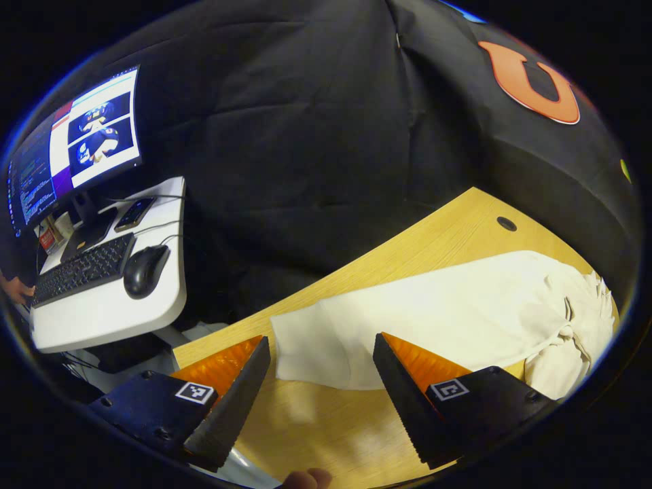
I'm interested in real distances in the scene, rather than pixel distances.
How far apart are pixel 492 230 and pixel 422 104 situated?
0.433m

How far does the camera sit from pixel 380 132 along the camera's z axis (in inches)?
19.98

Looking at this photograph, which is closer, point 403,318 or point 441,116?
point 403,318

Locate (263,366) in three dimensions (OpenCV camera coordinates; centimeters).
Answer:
(-4.0, 9.0, 11.7)

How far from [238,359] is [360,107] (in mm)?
601

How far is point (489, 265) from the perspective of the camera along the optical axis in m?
0.257

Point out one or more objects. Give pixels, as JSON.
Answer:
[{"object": "white side desk", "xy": [115, 318]}]

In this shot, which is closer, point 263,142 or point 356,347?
point 356,347

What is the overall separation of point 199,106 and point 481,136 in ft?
2.379

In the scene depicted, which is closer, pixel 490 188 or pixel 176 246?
pixel 176 246

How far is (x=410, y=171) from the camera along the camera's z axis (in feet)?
2.020

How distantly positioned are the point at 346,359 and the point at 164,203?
0.517 meters

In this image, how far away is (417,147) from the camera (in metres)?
0.552

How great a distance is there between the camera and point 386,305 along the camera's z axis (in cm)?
21.1

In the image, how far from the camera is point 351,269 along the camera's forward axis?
25.9cm

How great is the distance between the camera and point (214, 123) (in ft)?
1.330

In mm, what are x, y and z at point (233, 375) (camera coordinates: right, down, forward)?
(-46, 74, 83)

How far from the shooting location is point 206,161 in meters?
0.470
